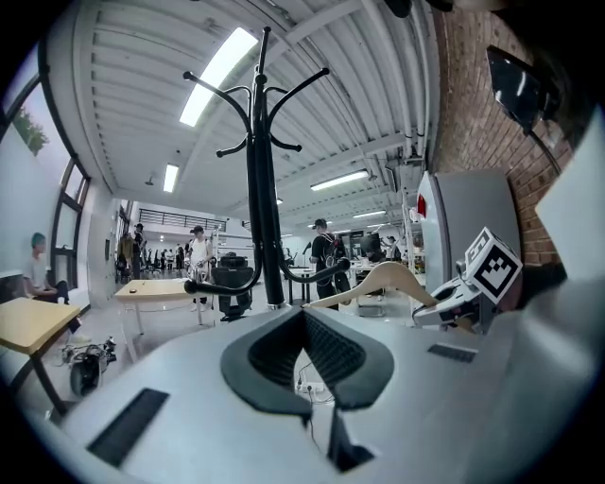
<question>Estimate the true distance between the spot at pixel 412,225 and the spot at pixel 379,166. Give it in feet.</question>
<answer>The real-world distance between the spot at pixel 412,225 and the spot at pixel 379,166 is approximately 5.3 feet.</answer>
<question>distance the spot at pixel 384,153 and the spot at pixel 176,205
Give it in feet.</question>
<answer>From the spot at pixel 384,153 to the spot at pixel 176,205 it is 17.7 feet.</answer>
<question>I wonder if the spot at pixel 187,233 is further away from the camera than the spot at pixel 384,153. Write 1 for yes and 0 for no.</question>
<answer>1</answer>
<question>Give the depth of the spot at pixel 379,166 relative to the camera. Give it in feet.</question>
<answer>Along the camera's viewing axis, the spot at pixel 379,166 is 8.9 feet out.</answer>
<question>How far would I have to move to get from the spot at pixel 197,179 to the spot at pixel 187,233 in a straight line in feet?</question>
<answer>A straight line from the spot at pixel 197,179 to the spot at pixel 187,233 would be 7.0 feet long.</answer>
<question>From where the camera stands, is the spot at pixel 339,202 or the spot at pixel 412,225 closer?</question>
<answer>In the comparison between the spot at pixel 339,202 and the spot at pixel 412,225, the closer to the camera is the spot at pixel 412,225.</answer>
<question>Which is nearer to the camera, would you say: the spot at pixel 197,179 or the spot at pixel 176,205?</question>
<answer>Of the spot at pixel 197,179 and the spot at pixel 176,205, the shallower in depth is the spot at pixel 197,179.</answer>
